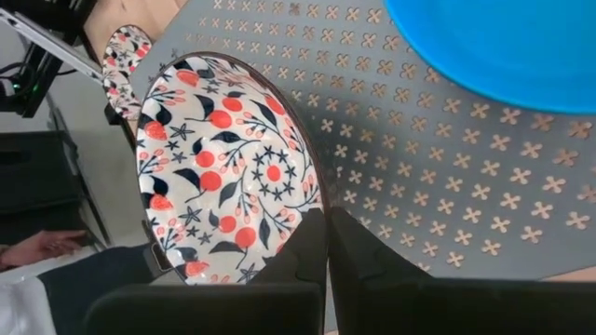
Relative to the camera, point 128,180 sits at a depth of 6ft.
The image puts point 42,201 at a depth of 7ft.
The actual distance between point 567,222 and point 101,211 is close to 8ft.
In this photo, of point 469,20 and point 251,26, the one closer to the camera is point 469,20.
The camera's distance to point 67,180 comes out to 7ft.
The camera sees point 101,211 at a depth of 7ft.
